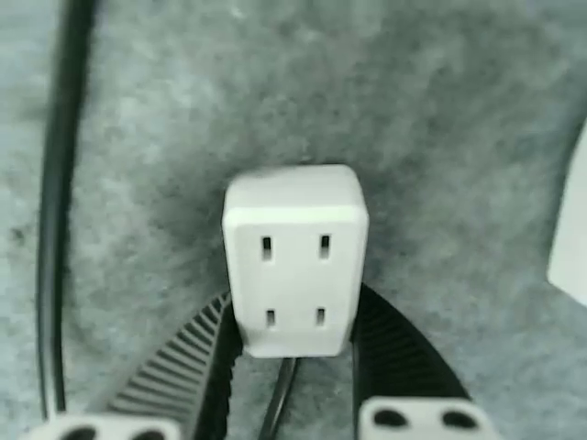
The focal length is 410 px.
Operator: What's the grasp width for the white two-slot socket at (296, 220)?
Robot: Around 3.0 centimeters, I'd say.
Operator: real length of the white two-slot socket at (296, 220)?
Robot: I'd put the white two-slot socket at (296, 220) at 5.0 centimeters.
